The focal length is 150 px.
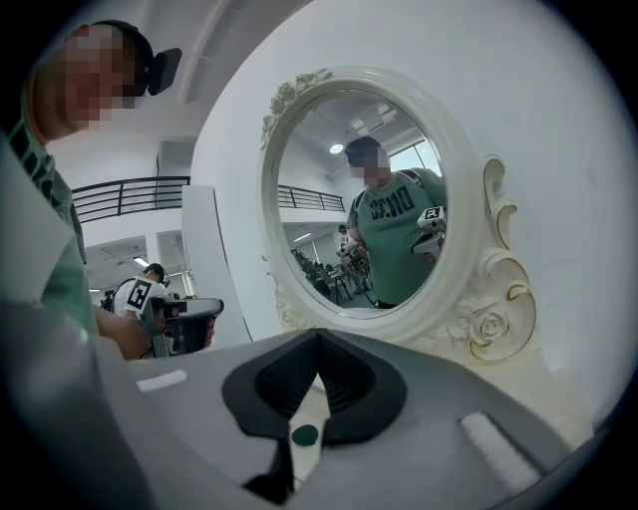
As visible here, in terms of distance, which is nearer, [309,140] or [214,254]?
[309,140]

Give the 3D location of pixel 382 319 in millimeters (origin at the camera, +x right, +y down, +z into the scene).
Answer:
(124, 129, 268)

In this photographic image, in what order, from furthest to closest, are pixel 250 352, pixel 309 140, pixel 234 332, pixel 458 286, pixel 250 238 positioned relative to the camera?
1. pixel 234 332
2. pixel 250 238
3. pixel 309 140
4. pixel 458 286
5. pixel 250 352

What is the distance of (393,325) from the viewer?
0.787 ft

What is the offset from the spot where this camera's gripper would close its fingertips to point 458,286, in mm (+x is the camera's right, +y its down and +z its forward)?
(202, -7, 57)

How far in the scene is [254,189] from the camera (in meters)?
0.496

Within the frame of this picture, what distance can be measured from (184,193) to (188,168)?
3561 mm

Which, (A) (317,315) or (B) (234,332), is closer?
(A) (317,315)

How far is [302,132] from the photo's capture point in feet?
1.127

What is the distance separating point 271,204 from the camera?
0.460m

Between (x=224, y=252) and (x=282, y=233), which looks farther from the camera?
(x=224, y=252)

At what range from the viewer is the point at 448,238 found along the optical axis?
0.168 m

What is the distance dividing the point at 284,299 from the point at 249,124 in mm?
705

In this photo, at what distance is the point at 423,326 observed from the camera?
0.673ft

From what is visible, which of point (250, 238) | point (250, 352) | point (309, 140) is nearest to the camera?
point (250, 352)

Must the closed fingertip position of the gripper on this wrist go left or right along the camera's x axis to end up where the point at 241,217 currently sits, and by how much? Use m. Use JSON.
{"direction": "left", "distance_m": 0.347}

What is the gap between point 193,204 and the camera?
86.1cm

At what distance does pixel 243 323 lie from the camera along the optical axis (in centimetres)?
97.9

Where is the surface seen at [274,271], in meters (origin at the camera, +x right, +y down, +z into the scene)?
(-0.143, 0.057, 0.469)

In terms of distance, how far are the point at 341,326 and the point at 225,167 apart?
0.974 m

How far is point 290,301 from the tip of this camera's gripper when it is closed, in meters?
0.369

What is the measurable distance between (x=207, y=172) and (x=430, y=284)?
1673 mm

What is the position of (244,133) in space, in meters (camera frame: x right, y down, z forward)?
(-0.321, -0.519, 0.509)

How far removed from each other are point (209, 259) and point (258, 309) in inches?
21.09

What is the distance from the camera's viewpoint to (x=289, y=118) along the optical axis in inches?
12.67

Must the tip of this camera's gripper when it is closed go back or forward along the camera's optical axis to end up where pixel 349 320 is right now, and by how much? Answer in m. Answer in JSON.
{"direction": "forward", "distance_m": 0.221}

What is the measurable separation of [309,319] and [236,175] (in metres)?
0.692
